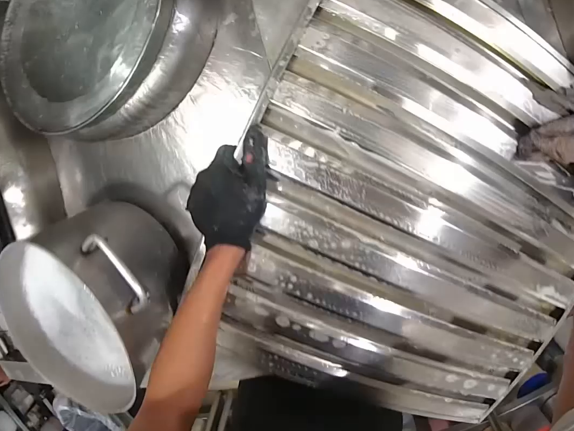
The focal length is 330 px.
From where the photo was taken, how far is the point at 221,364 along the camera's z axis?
1.813 feet

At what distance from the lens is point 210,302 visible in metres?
0.377

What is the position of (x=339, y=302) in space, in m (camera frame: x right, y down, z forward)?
(0.072, 0.124, 0.456)

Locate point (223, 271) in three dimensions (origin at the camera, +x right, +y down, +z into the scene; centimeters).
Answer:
(-7.7, 6.7, 38.8)

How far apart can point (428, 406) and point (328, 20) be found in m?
0.663

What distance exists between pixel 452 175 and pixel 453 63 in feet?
0.488

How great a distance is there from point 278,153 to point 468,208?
26.6cm

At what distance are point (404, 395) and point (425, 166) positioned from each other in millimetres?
406

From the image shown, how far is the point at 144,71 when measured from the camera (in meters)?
0.358

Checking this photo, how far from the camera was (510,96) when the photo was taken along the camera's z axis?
13.70 inches

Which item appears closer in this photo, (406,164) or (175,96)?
(406,164)

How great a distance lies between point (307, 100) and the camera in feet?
1.277

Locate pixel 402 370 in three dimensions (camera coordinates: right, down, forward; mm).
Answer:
(186, 265, 495)

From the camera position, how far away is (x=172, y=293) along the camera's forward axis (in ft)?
1.626

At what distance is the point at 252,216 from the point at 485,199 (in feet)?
1.038

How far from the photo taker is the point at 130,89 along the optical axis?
35.7 centimetres

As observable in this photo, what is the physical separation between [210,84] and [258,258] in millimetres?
263

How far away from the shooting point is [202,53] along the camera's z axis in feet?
1.425

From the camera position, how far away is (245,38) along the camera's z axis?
44.2 centimetres
